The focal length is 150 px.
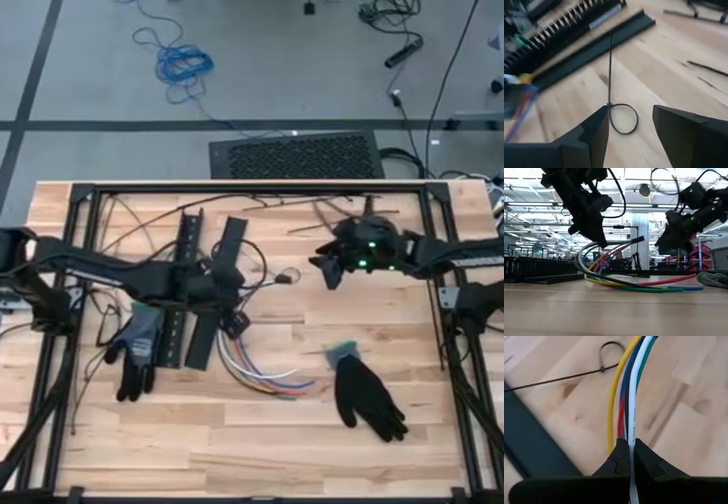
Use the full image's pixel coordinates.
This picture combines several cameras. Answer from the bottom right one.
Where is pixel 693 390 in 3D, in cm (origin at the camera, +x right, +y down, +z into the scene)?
(11.6, -4.4, 22.4)

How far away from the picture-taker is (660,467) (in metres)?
0.07

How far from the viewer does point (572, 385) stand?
21.0 cm

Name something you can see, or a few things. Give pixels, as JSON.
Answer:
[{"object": "cables", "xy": [621, 367]}, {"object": "white wire", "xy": [631, 441]}]

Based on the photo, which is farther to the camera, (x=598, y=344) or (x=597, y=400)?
(x=598, y=344)

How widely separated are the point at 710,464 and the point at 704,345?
19.4 centimetres

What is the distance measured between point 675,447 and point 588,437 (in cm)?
11.4

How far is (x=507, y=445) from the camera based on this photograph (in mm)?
179

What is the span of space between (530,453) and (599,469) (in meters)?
0.15

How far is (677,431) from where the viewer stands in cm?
20.4

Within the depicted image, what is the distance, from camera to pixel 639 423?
20.3 cm

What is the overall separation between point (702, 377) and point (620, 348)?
13.5 cm

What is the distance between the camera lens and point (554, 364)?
0.22 m

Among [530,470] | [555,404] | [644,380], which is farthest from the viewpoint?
[644,380]

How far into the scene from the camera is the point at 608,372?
0.724 feet

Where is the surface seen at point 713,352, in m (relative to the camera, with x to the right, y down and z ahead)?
(0.162, -0.113, 0.248)

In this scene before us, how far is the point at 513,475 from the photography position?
17.2cm

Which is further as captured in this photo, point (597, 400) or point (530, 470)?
point (597, 400)
